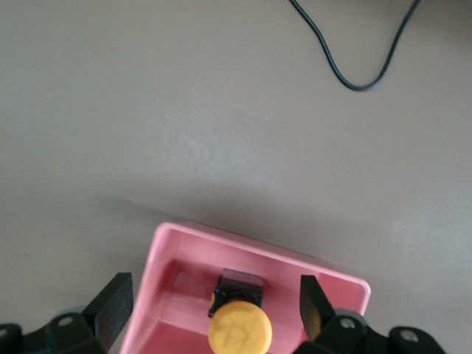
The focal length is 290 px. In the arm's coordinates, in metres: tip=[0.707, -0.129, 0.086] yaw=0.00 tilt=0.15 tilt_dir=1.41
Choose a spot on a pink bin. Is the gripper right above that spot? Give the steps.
Pink bin: at (190, 252)
Where the gripper would land: (222, 249)
Gap right in the image ≈ -0.027 m
Gap up in the image ≈ -0.002 m
Image right, in the arm's axes = (cos(yaw), sin(yaw)) = (cos(0.00), sin(0.00)) = (1.000, 0.000)
Image up, in the arm's axes = (-sin(yaw), cos(yaw)) = (0.000, 1.000)
Move = gap right × image right + gap up × image up = -0.027 × (1.000, 0.000) + (-0.002) × (0.000, 1.000) = (-0.027, -0.002) m
New position = tip + move = (0.707, -0.129) + (-0.027, -0.002) = (0.680, -0.131) m
Length of the move = √((-0.027)² + (-0.002)²) = 0.027 m
Lined up (within 0.02 m)? 0.027 ≥ 0.02, so no
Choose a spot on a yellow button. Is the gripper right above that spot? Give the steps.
Yellow button: at (240, 326)
Where the gripper would land: (222, 249)
Gap right in the image ≈ 0.012 m
Gap up in the image ≈ -0.029 m
Image right, in the arm's axes = (cos(yaw), sin(yaw)) = (cos(0.00), sin(0.00)) = (1.000, 0.000)
Image up, in the arm's axes = (-sin(yaw), cos(yaw)) = (0.000, 1.000)
Move = gap right × image right + gap up × image up = 0.012 × (1.000, 0.000) + (-0.029) × (0.000, 1.000) = (0.012, -0.029) m
New position = tip + move = (0.707, -0.129) + (0.012, -0.029) = (0.719, -0.158) m
Length of the move = √(0.012² + (-0.029)²) = 0.031 m
Lined up (within 0.02 m)? 0.031 ≥ 0.02, so no
